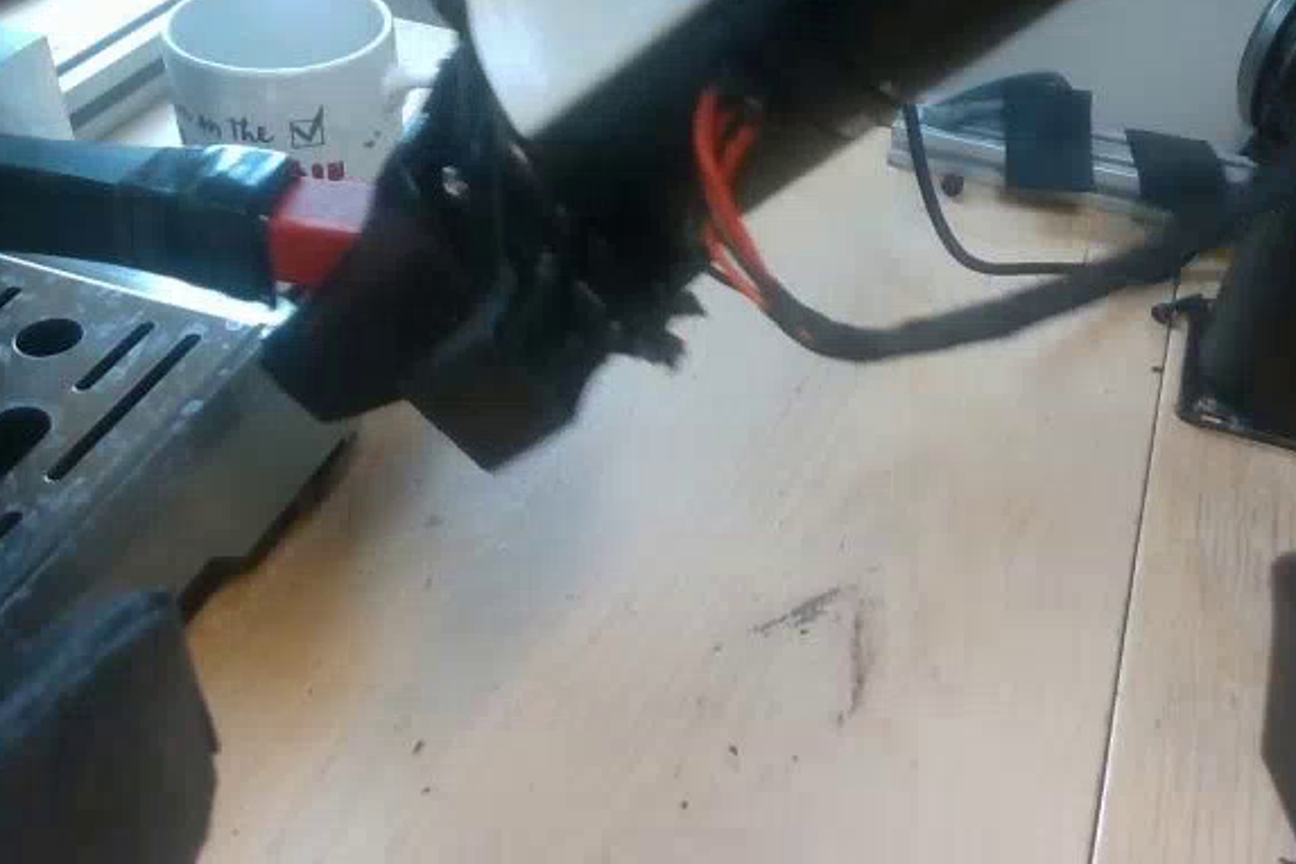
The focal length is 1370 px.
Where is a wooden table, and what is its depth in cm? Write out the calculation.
Pixel: (697, 525)
Edges: (256, 571), (1265, 574)
Size in pixels = √((1265 − 256)² + (574 − 571)²) = 1009 px
Real size ≈ 31.5 cm
Depth = focal length × real size ÷ size in pixels = 1370 × 31.5 ÷ 1009 = 42.8 cm
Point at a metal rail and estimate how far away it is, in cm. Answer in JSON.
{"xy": [1129, 163], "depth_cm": 60.9}
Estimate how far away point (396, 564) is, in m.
0.422
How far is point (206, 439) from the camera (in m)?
0.386
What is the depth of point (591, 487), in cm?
45.4
